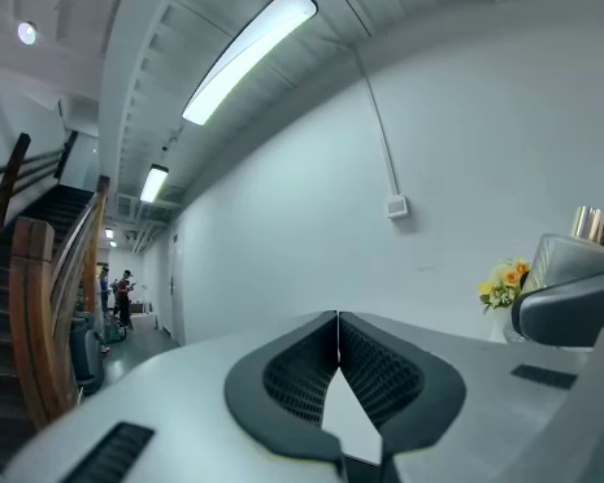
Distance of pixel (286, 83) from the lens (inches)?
It's roughly 54.0 inches from the lens.
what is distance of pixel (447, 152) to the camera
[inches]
It's about 24.1 inches away.
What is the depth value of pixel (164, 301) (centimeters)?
It's about 388.4 centimeters away.
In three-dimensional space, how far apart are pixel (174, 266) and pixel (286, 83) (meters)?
Straight line: 3.382 meters.
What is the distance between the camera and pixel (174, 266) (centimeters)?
332.8 centimeters.
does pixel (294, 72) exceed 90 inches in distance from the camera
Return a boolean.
False
